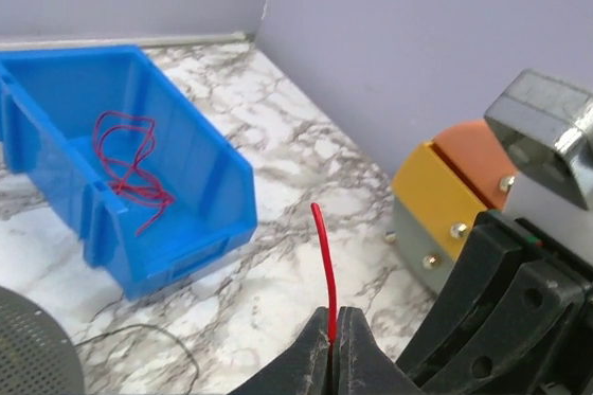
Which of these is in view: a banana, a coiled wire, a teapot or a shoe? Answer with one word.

Wire

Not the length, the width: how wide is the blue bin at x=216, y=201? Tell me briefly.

Roughly 17 centimetres.

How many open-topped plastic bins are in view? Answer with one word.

One

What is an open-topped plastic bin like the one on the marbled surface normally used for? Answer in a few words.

Holding small items

